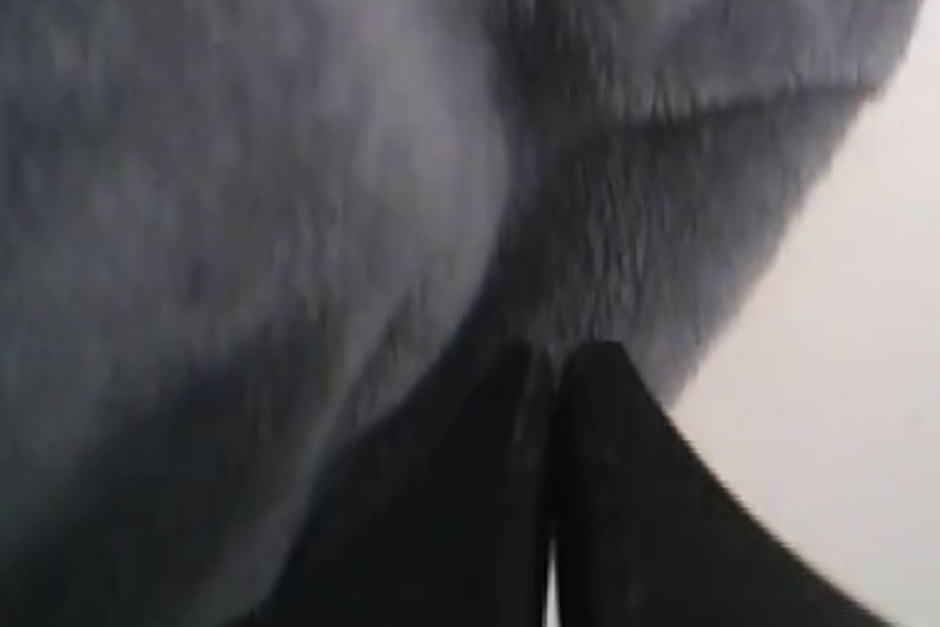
Query: State the up/down offset of the towel near (195, 103) from the gripper's pointing line in the gripper's own frame. Tell me briefly.
Result: 32 millimeters up in the tool frame.
Query: Must the end effector translate rightward to align with the towel near (195, 103)? (Y/N)
Result: N
Query: How much farther forward along the tool axis is the towel near (195, 103) than the fingertips? Tell me briefly.
Result: Looks like 28 millimeters.
